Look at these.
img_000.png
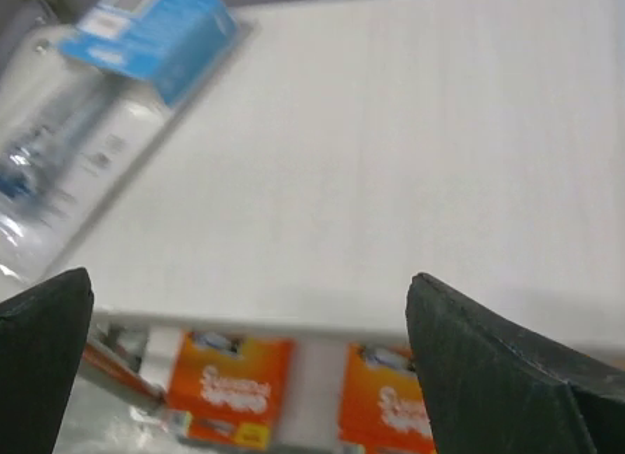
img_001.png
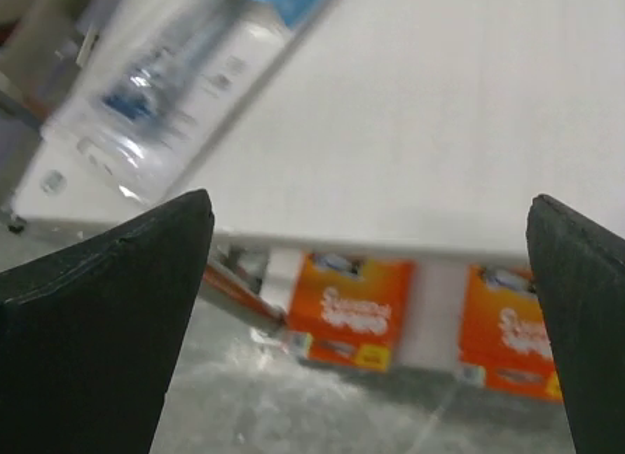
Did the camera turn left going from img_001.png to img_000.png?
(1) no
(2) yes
1
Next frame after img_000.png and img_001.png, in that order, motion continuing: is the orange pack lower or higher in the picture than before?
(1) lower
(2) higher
2
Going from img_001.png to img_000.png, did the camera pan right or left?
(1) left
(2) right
2
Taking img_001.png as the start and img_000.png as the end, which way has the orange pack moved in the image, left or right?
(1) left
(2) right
1
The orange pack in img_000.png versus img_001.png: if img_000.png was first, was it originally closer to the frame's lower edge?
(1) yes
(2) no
1
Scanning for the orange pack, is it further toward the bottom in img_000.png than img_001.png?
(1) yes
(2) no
1
